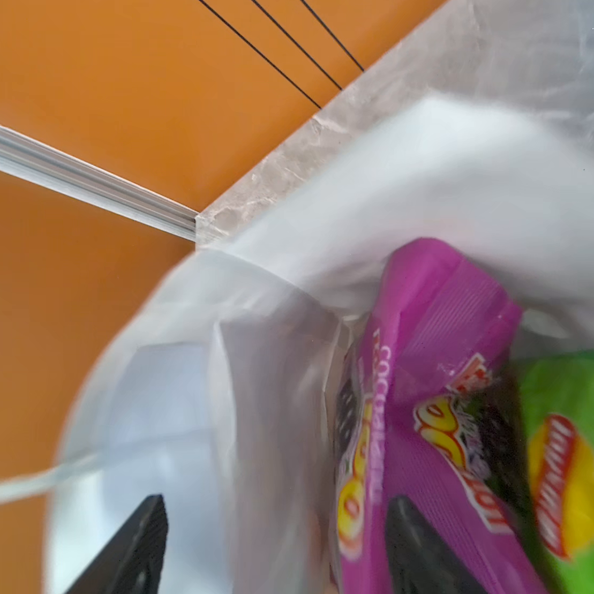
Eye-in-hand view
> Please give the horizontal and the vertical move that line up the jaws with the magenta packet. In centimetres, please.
Just 5.7cm to the right and 1.7cm up.
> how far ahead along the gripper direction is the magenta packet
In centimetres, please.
That'd be 4.6cm.
